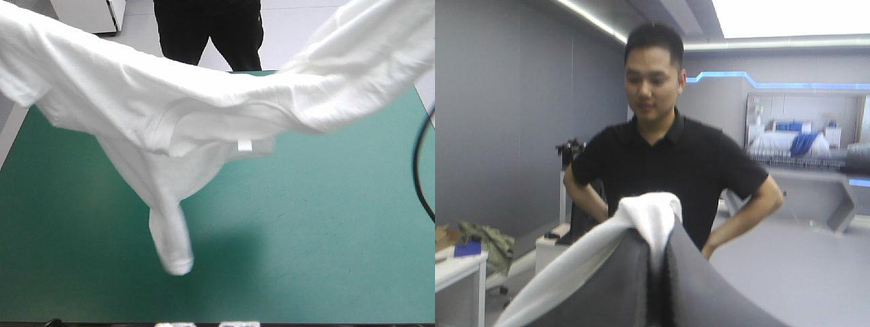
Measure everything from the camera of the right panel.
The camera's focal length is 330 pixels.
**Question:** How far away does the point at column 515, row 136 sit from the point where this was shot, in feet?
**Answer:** 10.5 feet

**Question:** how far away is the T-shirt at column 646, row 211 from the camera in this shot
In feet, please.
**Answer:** 0.4 feet

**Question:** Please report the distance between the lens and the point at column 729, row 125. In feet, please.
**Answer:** 15.7 feet

